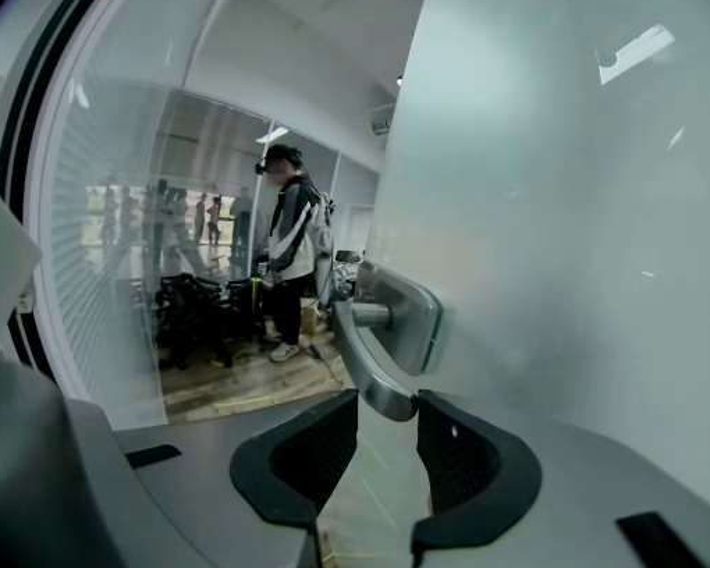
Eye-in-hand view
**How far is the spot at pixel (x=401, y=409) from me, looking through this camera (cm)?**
9.2 cm

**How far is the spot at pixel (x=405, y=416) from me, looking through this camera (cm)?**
9.1 cm

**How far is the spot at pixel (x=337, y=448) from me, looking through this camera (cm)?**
8.2 cm

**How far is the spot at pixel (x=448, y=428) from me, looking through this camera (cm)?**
7.1 cm

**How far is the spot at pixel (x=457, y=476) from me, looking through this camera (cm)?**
6.4 cm

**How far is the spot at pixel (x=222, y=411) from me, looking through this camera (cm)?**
94.4 cm

